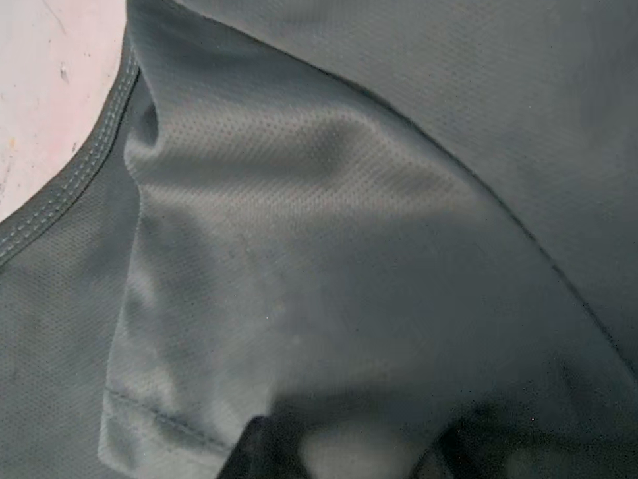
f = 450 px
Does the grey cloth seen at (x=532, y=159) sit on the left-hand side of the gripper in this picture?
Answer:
no
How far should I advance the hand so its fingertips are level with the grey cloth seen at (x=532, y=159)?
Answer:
The grey cloth seen at (x=532, y=159) lies ahead of the gripper tips, along the gripper axis, by 1.5cm.
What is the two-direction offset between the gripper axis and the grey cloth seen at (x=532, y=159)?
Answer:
The alignment correction needed for the grey cloth seen at (x=532, y=159) in the gripper frame is 3.8cm to the right and 5.2cm up.
